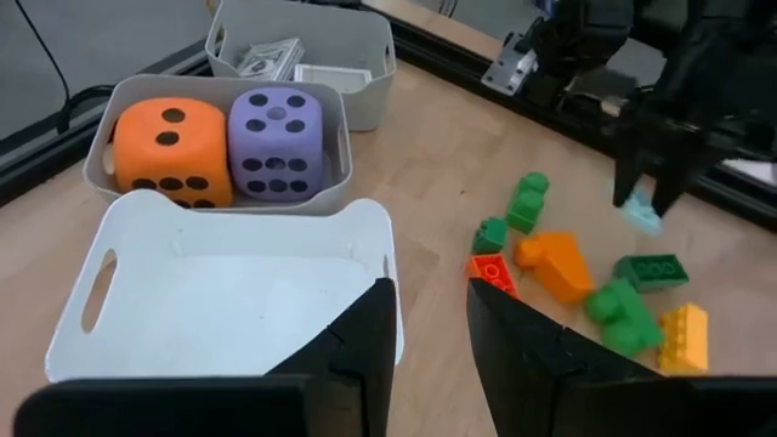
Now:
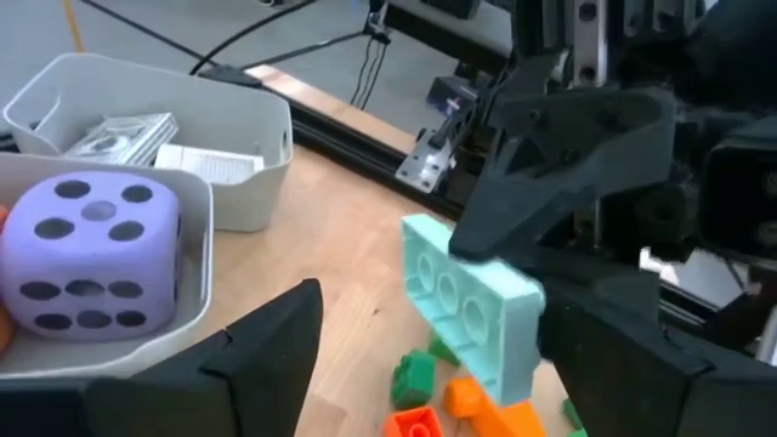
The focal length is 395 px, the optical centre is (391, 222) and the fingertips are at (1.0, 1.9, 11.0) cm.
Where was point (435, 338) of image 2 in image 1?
[509, 211]
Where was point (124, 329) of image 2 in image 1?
[294, 193]
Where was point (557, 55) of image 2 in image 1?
out of view
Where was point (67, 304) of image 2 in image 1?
[264, 174]
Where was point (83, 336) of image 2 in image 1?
[271, 197]
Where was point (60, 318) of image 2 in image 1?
[260, 184]
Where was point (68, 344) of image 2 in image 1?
[263, 202]
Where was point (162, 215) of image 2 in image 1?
[313, 115]
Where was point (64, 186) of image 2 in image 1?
[253, 97]
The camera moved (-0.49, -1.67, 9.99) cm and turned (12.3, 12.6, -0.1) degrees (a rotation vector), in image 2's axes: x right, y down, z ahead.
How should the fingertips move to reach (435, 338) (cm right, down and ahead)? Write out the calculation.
Same point in image 1: (509, 211)
Lens distortion: small
Corrected for the turn = (509, 211) rotated by (-12.3, -12.6, 0.1) degrees = (420, 296)
Disparity in y = 296 − 338 = -42 px
Pixels from centre = 296 − 222 = 74 px
Depth = (focal length × move down − pixels from centre × move ahead) ÷ disparity = (395 × (-1.67) − 74 × 9.99) ÷ (-42) = (-659.65 − 739.26) ÷ (-42) = -1398.91 ÷ (-42) = 33.3 cm
Right of the camera = (x − centre x) × depth ÷ focal length = (435 − 391) × 33.3 ÷ 395 = 3.7 cm
Down from the camera = (y − centre y) × depth ÷ focal length = (338 − 222) × 33.3 ÷ 395 = 9.8 cm
Offset = (right, down, depth) − fingertips = (3.7, 9.8, 33.3) − (1.0, 1.9, 11.0) = (2.7, 7.9, 22.3) cm
Between the fingers? no
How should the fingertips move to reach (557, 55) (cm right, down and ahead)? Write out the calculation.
Same point in image 1: out of view, so can't triangulate
Depth ≈ 15.0 cm
Right of the camera = (x − centre x) × depth ÷ focal length = (557 − 391) × 15.0 ÷ 395 = 6.3 cm
Down from the camera = (y − centre y) × depth ÷ focal length = (55 − 222) × 15.0 ÷ 395 = -6.3 cm
Offset = (right, down, depth) − fingertips = (6.3, -6.3, 15.0) − (1.0, 1.9, 11.0) = (5.3, -8.2, 4.0) cm
Between the fingers? no
